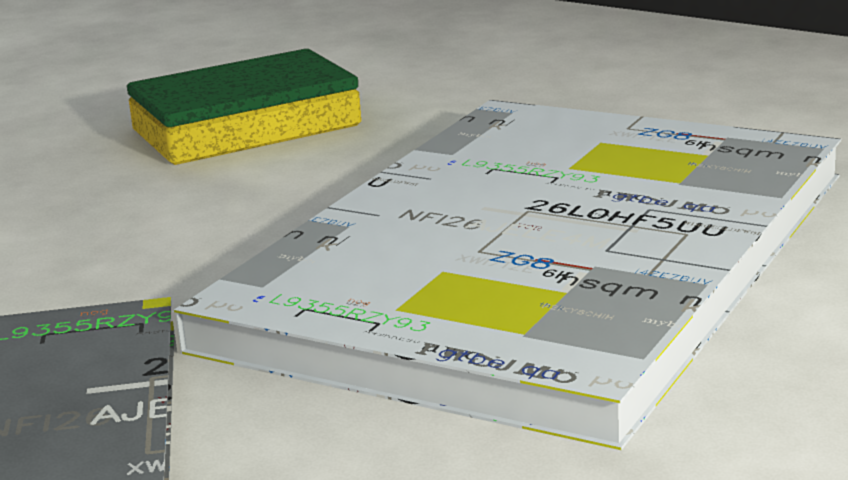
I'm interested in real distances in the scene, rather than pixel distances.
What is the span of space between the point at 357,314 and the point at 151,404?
0.243 feet

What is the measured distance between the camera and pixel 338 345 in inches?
18.83

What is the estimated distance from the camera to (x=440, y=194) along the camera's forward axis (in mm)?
589

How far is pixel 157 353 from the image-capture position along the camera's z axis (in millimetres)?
492

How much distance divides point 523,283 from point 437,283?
2.9 cm

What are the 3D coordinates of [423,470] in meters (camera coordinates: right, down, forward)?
(0.000, 0.065, 0.437)

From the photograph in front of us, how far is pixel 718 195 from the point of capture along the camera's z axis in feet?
1.872

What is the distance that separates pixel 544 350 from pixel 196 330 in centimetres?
12.0

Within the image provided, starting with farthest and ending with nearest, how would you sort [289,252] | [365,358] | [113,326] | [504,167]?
[504,167] → [289,252] → [113,326] → [365,358]

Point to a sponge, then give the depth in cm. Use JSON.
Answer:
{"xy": [243, 105], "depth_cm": 68.9}

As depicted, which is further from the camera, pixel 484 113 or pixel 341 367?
pixel 484 113

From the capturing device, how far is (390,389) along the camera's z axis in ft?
1.566

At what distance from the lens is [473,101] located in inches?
29.28

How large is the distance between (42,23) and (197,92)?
10.70 inches

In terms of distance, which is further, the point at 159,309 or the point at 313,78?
the point at 313,78

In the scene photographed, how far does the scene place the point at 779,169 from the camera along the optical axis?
0.591 meters

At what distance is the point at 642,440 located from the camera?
445 millimetres

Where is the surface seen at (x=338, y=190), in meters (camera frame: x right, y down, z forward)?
(-0.036, -0.021, 0.645)
